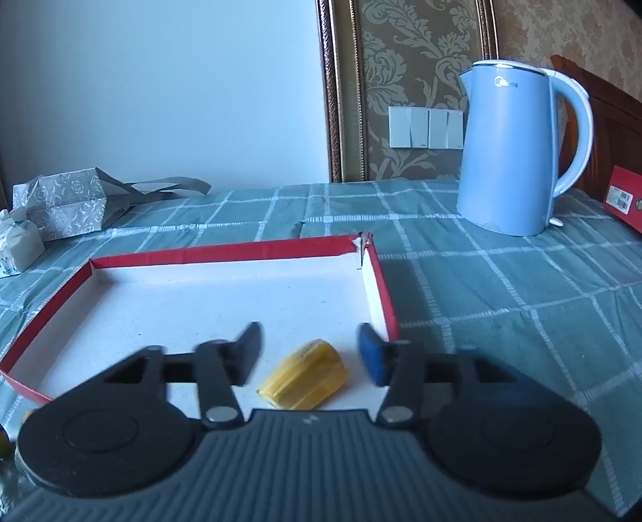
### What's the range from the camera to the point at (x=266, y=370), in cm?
Approximately 19 cm.

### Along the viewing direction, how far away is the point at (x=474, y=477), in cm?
Approximately 3 cm.

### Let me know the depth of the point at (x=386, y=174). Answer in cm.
Approximately 62 cm.

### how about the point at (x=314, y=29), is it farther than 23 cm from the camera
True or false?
True.

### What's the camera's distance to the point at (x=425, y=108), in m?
Approximately 0.55 m.

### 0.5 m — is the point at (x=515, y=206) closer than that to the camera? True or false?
True.

